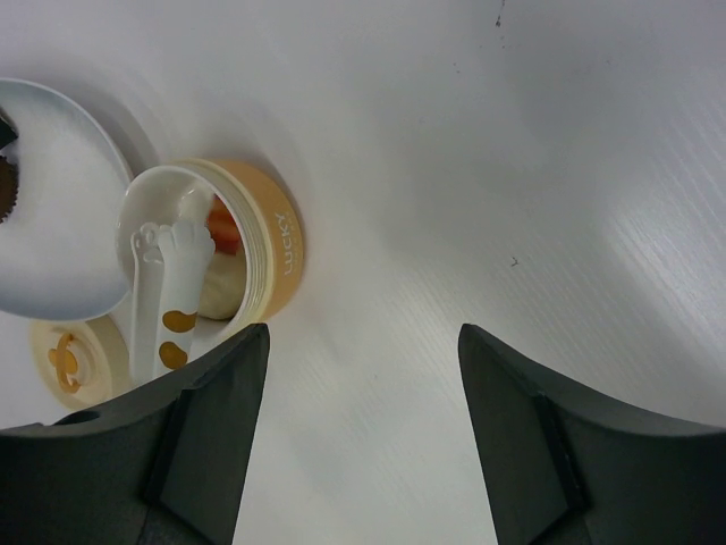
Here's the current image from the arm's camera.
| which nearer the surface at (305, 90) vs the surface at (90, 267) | The surface at (305, 90) |
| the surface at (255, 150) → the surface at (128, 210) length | 8.9 centimetres |
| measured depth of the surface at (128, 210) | 27.9 centimetres |
